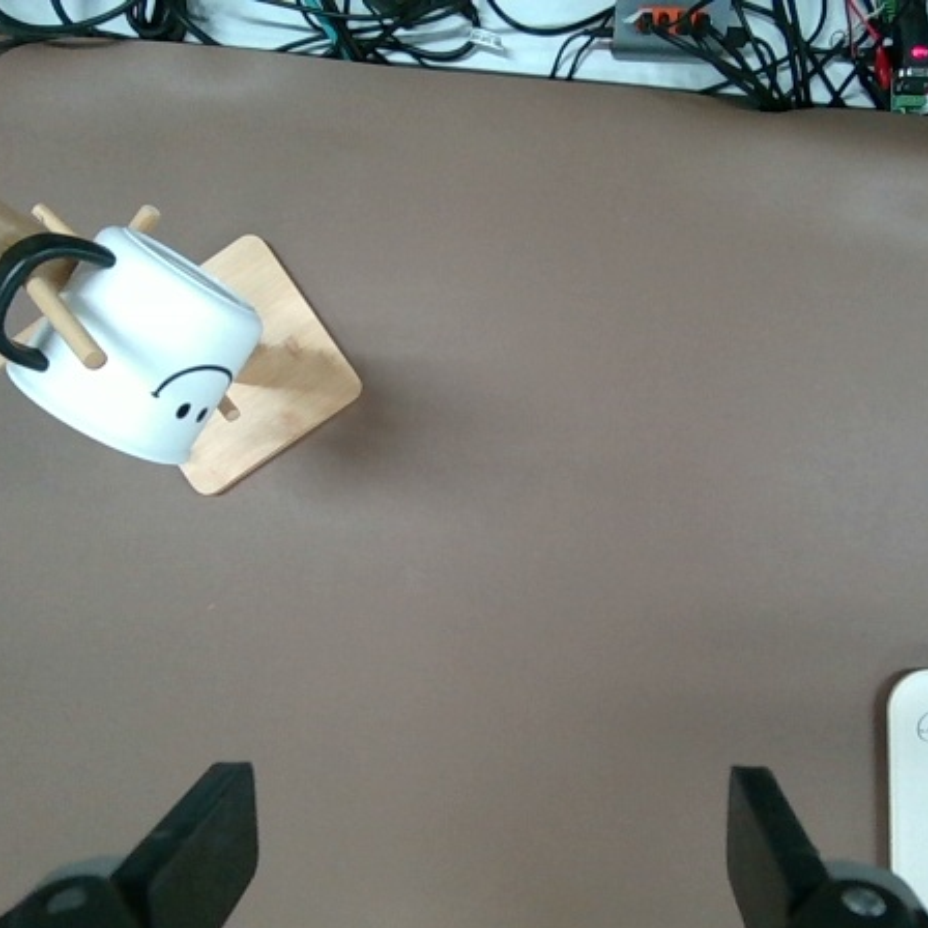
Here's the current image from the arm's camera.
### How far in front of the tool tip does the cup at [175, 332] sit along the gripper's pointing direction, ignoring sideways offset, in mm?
217

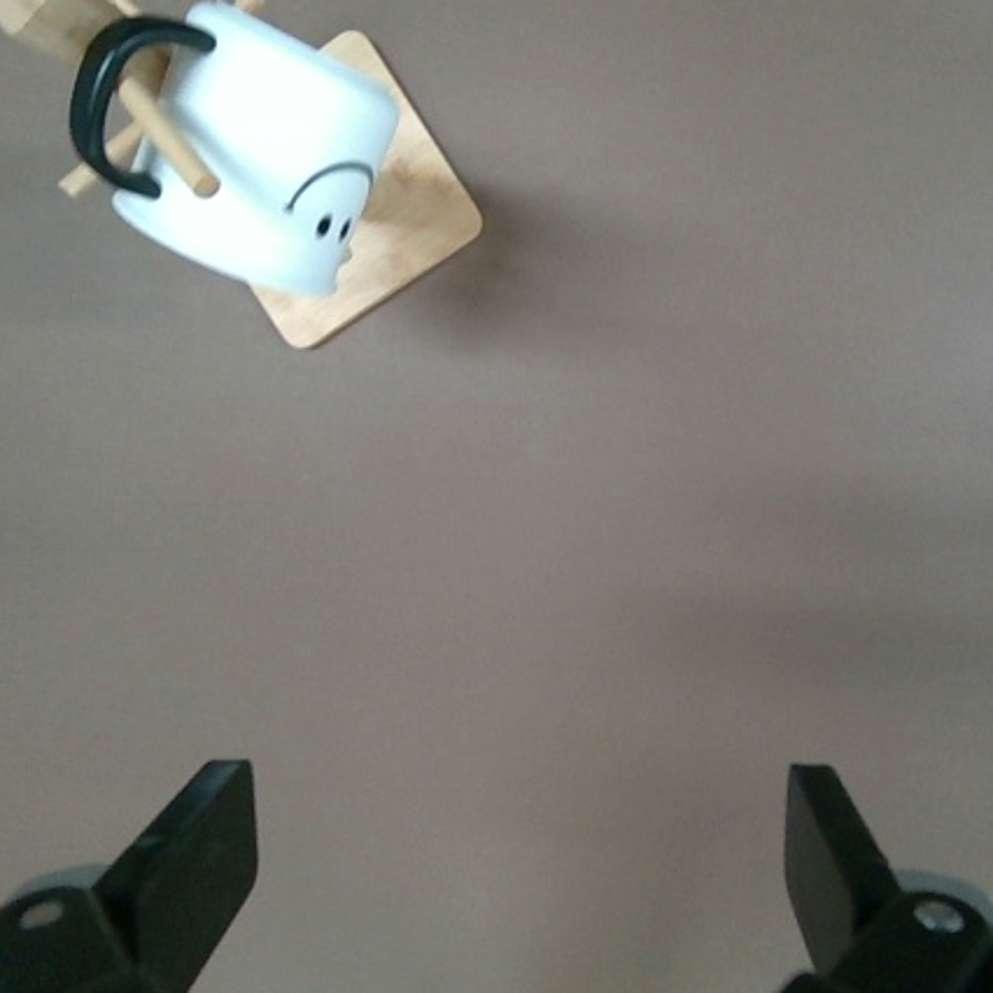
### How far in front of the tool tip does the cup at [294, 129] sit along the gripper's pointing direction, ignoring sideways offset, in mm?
180

